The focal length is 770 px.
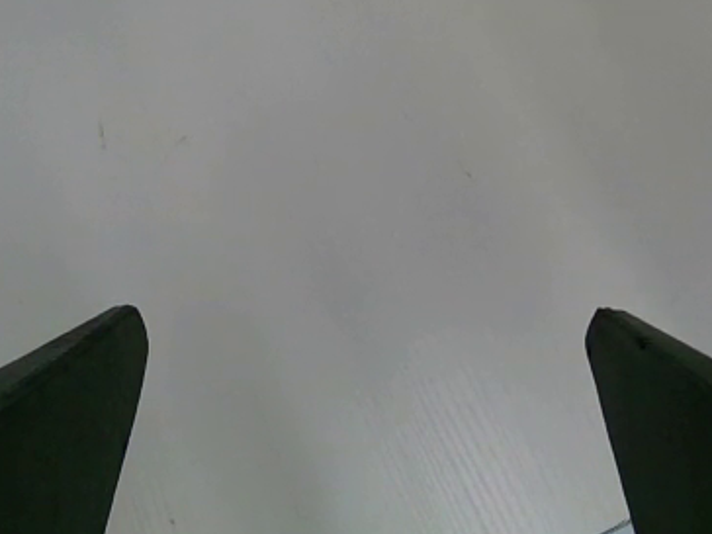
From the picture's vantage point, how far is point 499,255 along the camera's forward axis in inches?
17.58

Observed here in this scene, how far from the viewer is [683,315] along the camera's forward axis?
444 mm

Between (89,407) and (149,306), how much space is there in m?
0.32

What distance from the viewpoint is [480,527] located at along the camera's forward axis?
41.0 centimetres

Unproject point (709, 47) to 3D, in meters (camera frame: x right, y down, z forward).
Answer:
(0.235, -0.145, 0.489)

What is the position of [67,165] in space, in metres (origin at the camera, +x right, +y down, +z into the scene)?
(-0.167, -0.060, 0.446)

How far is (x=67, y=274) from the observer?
0.43 meters

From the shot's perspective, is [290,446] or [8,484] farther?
[290,446]

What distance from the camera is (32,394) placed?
10.2 centimetres

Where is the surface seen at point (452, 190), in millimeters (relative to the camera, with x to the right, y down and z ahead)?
(58, -46, 455)

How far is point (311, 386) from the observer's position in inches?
16.64

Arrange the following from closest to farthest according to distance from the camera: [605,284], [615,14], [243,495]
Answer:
1. [243,495]
2. [605,284]
3. [615,14]

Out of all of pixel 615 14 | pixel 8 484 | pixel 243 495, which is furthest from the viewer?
pixel 615 14

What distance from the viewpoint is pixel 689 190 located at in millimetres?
463

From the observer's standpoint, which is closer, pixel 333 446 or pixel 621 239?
pixel 333 446

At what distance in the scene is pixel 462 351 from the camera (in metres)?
0.43

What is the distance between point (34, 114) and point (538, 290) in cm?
31.5

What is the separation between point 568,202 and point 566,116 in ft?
0.19

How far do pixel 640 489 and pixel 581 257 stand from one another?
33.9 centimetres

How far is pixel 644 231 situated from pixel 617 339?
34.7 cm

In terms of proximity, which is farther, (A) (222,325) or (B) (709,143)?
(B) (709,143)

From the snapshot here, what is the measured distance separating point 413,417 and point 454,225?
0.11 meters

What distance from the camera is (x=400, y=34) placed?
479mm
